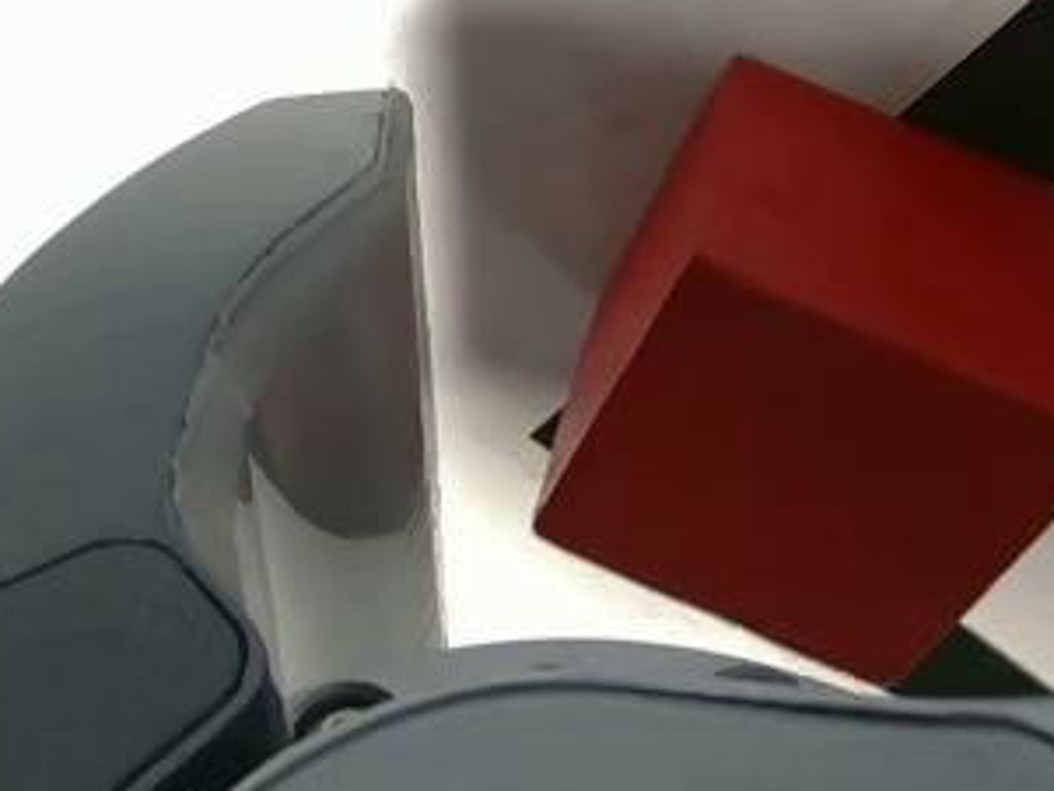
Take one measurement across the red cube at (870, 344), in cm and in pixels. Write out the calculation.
Physical span ~ 5.4 cm
Edges: (748, 624), (958, 146)
Span in the image = sqrt((958 - 748)**2 + (624 - 146)**2) = 522 px
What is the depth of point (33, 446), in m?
0.08
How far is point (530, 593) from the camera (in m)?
0.20
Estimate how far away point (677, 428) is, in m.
0.12
